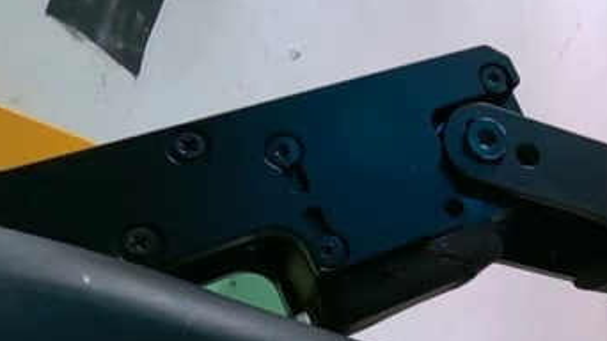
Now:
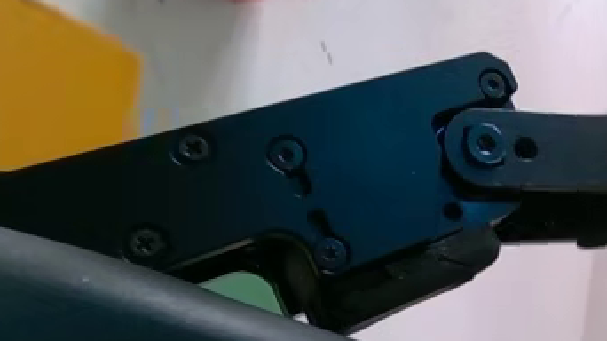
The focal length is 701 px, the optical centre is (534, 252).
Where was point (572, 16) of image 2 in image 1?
[572, 48]
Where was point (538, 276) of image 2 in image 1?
[561, 318]
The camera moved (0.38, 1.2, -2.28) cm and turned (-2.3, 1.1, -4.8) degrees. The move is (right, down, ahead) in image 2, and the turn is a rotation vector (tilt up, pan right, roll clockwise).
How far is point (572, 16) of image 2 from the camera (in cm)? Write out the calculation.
Same point in image 1: (572, 48)
Lens distortion: small
With the camera's turn undone = (572, 48) rotated by (2.3, -1.1, 4.8) degrees = (577, 21)
Disparity in x = 577 - 572 = 5 px, too small to triangulate
Estimated depth ≈ 66.0 cm
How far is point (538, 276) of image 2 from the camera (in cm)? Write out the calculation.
Same point in image 1: (561, 318)
Lens distortion: small
With the camera's turn undone = (561, 318) rotated by (2.3, -1.1, 4.8) degrees = (543, 291)
Disparity in y = 291 - 276 = 15 px
Pixels from centre = 291 - 252 = 39 px
Depth = (focal length * move down - pixels from centre * move ahead) / disparity = (701 * 1.2 - 39 * (-2.28)) / 15 = (841.2 - (-88.92)) / 15 = 930.12 / 15 = 62.0 cm
